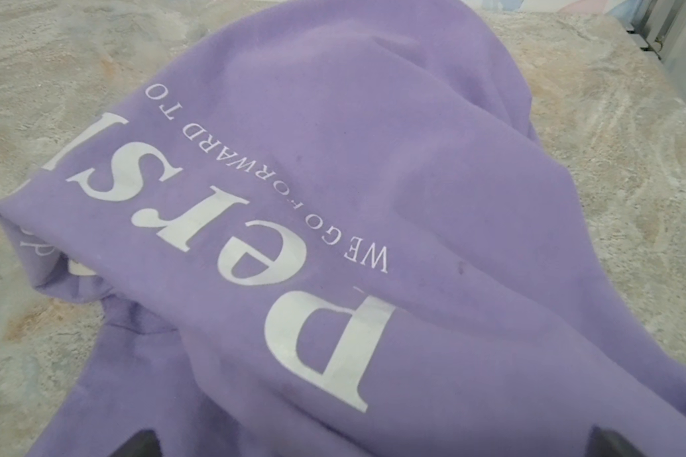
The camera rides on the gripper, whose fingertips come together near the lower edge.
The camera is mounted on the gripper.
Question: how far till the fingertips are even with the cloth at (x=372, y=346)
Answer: 3.7 centimeters forward.

